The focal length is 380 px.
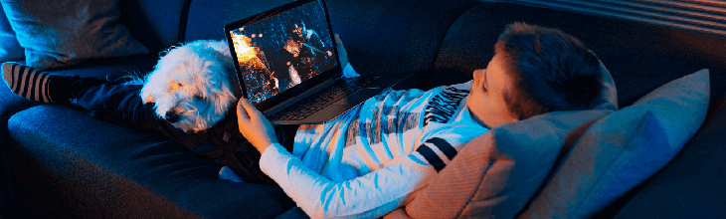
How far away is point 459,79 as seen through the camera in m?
1.51

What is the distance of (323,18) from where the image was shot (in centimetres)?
153

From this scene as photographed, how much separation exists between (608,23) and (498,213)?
0.96 meters

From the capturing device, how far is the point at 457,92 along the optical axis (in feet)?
4.15

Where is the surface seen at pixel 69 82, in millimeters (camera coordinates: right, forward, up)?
(-1269, 1621, 118)

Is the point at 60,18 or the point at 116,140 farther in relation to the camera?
the point at 60,18

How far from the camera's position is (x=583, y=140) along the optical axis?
0.69 m

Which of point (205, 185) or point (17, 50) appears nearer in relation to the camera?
point (205, 185)

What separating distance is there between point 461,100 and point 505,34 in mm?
269

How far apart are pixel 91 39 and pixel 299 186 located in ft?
5.83

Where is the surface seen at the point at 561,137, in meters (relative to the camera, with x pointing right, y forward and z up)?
(0.38, 0.71, -0.05)

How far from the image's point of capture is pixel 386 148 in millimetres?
1086

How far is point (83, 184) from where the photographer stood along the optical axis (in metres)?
1.29

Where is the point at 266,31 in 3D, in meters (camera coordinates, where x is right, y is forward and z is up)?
(-0.35, 1.34, 0.28)

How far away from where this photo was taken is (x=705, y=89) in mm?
887

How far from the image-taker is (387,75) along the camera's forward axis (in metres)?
1.62

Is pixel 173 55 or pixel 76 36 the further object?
pixel 76 36

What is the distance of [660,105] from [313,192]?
31.4 inches

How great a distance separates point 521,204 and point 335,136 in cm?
63

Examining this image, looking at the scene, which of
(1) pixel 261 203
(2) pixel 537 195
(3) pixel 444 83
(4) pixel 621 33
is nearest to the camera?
(2) pixel 537 195

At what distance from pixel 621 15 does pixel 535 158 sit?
4.47 ft

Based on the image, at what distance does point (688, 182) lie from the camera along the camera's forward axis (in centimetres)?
64

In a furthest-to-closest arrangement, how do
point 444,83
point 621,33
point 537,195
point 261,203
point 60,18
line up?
point 60,18 > point 444,83 > point 621,33 > point 261,203 > point 537,195
